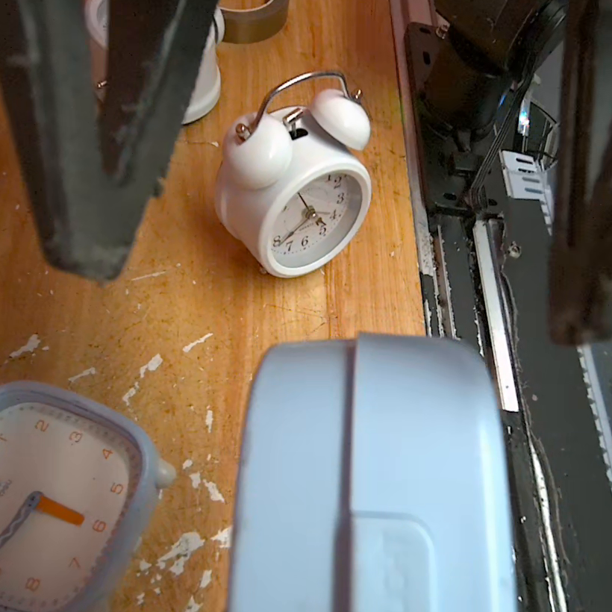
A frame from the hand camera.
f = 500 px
width (the clock near (x=291, y=185)): 9.5 centimetres
camera-to-clock near (x=291, y=185) distance: 25.6 centimetres
